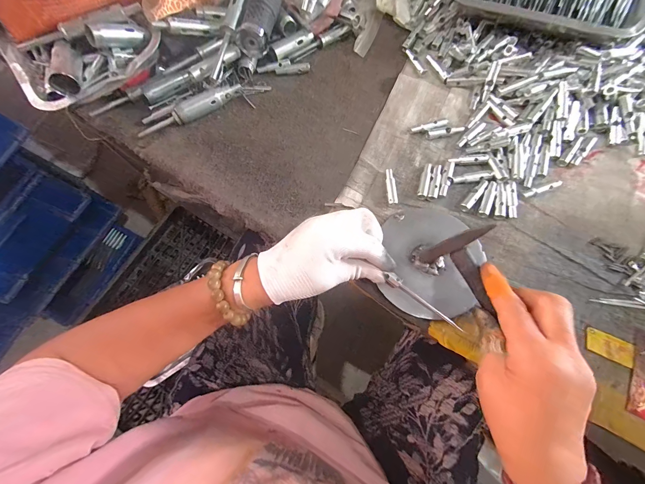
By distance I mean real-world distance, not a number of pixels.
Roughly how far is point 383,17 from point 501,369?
0.533 m

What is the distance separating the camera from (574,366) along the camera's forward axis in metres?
0.204

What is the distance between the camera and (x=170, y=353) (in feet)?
0.947

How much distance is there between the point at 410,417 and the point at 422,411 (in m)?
0.020

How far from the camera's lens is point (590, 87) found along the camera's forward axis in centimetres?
36.2

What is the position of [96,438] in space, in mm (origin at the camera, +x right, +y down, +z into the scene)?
(-185, 161, 229)

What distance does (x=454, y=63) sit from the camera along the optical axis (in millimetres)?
421

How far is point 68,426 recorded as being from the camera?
0.216 m

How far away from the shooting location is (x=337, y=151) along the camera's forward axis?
37.9cm

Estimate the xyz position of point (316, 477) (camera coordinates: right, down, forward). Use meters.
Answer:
(-0.006, 0.224, 0.265)

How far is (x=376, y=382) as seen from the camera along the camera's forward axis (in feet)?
1.521

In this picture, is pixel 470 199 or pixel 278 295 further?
pixel 470 199

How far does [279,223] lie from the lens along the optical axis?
0.342m

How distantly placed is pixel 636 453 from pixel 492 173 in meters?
0.310

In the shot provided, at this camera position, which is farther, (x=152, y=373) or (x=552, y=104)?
(x=552, y=104)

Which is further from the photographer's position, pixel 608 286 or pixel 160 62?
pixel 160 62

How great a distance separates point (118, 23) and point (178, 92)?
0.096 metres

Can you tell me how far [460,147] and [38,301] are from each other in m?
1.095

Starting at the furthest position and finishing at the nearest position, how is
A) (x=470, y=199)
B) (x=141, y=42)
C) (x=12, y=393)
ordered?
(x=141, y=42)
(x=470, y=199)
(x=12, y=393)

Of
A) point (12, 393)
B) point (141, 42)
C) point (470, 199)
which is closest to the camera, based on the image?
point (12, 393)

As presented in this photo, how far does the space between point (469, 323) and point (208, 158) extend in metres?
0.375

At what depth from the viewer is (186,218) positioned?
712mm

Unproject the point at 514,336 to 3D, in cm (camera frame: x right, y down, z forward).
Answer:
(15.2, 7.4, 22.1)
